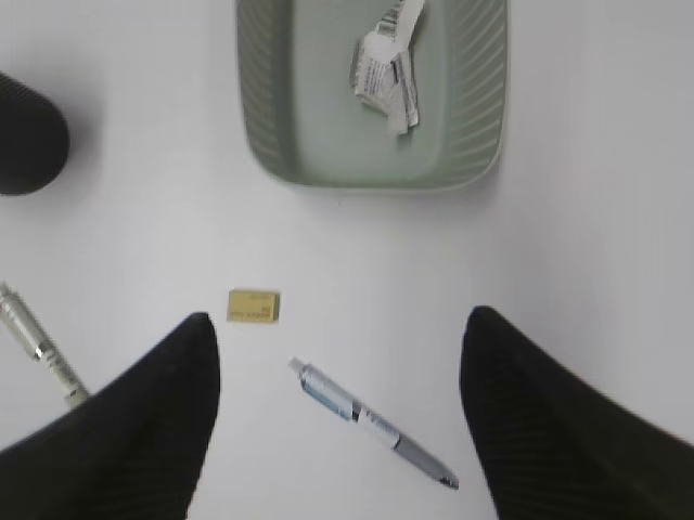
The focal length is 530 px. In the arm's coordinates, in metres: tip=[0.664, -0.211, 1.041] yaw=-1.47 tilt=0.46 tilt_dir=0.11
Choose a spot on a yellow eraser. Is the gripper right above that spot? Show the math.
Yellow eraser: at (249, 306)
Going straight down, the gripper lands at: (338, 287)
Offset right in the image ≈ -0.062 m
Offset up in the image ≈ -0.012 m
Image right, in the arm's axes = (cos(yaw), sin(yaw)) = (cos(-1.47), sin(-1.47)) = (0.101, -0.995)
Image up, in the arm's axes = (-sin(yaw), cos(yaw)) = (0.995, 0.101)
Move = offset right * image right + offset up * image up = -0.062 * (0.101, -0.995) + (-0.012) * (0.995, 0.101) = (-0.018, 0.060) m
New position = tip + move = (0.664, -0.211) + (-0.018, 0.060) = (0.646, -0.151) m
Length of the move = sqrt((-0.018)^2 + 0.060^2) = 0.063 m
Lined up (within 0.02 m)? 0.063 >= 0.02, so no
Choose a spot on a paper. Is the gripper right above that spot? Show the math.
Paper: at (382, 78)
Going straight down, the gripper lands at: (338, 287)
Offset right in the image ≈ 0.032 m
Offset up in the image ≈ 0.147 m
Image right, in the arm's axes = (cos(yaw), sin(yaw)) = (cos(-1.47), sin(-1.47)) = (0.101, -0.995)
Image up, in the arm's axes = (-sin(yaw), cos(yaw)) = (0.995, 0.101)
Move = offset right * image right + offset up * image up = 0.032 * (0.101, -0.995) + 0.147 * (0.995, 0.101) = (0.149, -0.017) m
New position = tip + move = (0.664, -0.211) + (0.149, -0.017) = (0.813, -0.228) m
Length of the move = sqrt(0.149^2 + (-0.017)^2) = 0.150 m
Lined up (within 0.02 m)? 0.150 >= 0.02, so no
